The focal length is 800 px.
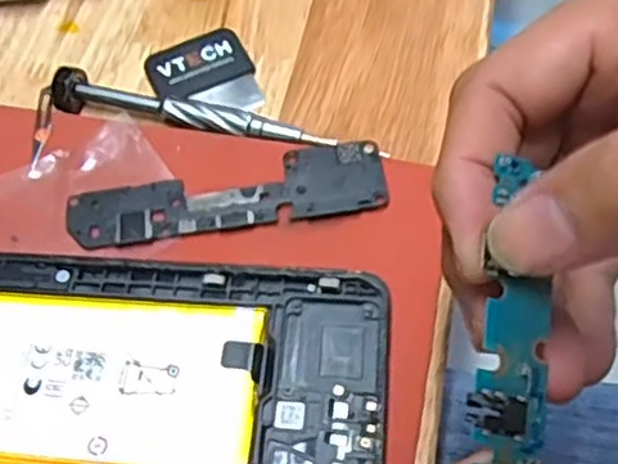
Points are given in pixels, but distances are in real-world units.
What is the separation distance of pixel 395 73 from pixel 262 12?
0.064m

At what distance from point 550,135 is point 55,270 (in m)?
0.157

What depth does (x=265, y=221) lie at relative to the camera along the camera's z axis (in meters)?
0.270

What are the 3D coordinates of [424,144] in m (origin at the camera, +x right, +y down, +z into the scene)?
(0.042, -0.032, 0.299)

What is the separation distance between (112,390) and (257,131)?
0.109 m

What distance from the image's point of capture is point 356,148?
0.930 feet

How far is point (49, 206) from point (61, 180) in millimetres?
11

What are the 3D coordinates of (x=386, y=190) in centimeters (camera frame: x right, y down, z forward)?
(2.6, -1.4, 27.5)

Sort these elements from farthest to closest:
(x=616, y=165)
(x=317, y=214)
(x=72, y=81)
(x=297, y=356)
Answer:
1. (x=72, y=81)
2. (x=317, y=214)
3. (x=297, y=356)
4. (x=616, y=165)

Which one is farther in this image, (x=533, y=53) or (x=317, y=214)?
(x=317, y=214)

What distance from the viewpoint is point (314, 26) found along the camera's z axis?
13.15 inches

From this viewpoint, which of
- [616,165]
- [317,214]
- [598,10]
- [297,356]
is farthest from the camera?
[317,214]

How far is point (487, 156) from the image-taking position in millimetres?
184

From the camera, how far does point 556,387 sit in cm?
19.0

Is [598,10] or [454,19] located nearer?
[598,10]

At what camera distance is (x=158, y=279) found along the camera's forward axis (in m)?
0.256

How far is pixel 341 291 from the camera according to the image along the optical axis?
0.250 meters

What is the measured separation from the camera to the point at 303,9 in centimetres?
33.8

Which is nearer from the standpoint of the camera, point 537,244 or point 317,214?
point 537,244

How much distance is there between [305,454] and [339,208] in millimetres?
85

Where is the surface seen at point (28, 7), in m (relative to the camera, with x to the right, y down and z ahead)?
(-0.121, -0.097, 0.344)

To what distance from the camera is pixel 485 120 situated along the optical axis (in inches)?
7.26

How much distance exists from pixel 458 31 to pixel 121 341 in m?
0.185
